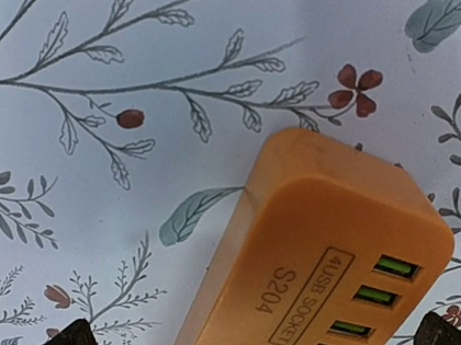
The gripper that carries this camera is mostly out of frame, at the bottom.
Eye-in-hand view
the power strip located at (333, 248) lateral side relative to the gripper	right
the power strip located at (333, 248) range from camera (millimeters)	77
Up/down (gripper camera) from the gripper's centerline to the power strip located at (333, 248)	up
